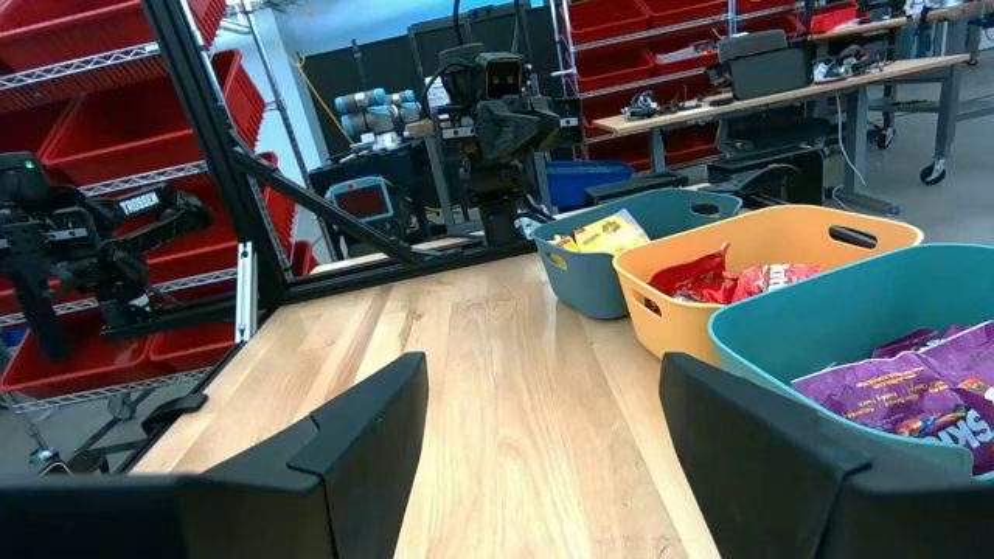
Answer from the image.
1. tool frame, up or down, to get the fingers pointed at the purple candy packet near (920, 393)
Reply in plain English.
In the gripper's frame, pointing straight at the purple candy packet near (920, 393) requires the gripper to move down.
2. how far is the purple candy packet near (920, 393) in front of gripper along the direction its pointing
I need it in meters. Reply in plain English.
To be level with the purple candy packet near (920, 393), the gripper must still advance 0.116 m.
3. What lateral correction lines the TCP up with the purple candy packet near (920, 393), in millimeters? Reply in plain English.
With respect to the gripper tips, the lateral displacement of the purple candy packet near (920, 393) is 195 mm right.
